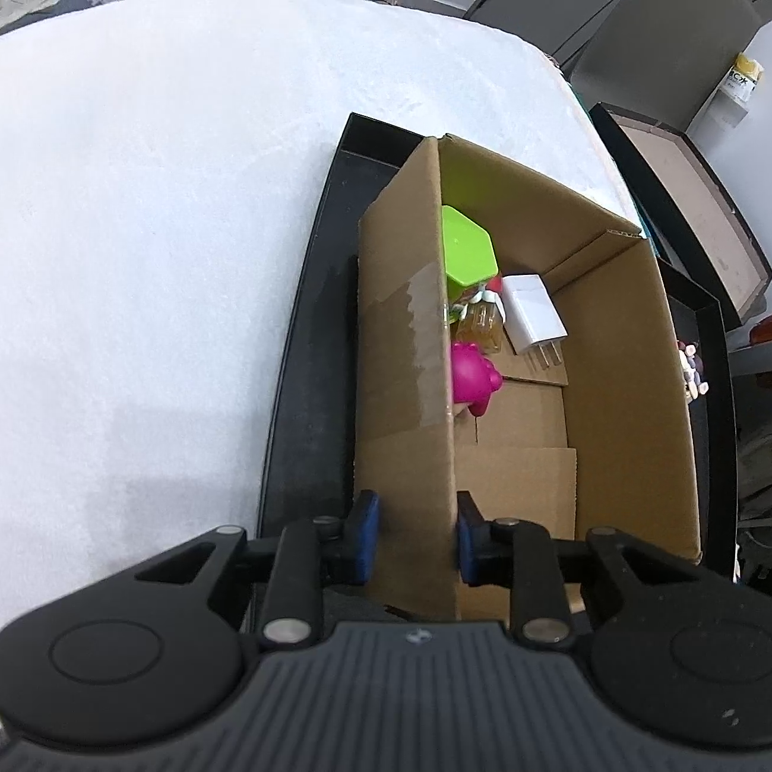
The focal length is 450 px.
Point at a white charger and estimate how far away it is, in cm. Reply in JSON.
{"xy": [532, 322], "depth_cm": 26.8}
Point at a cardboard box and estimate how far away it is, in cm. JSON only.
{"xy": [607, 459], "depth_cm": 25.3}
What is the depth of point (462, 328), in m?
0.251
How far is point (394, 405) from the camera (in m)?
0.170
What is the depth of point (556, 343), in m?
0.294
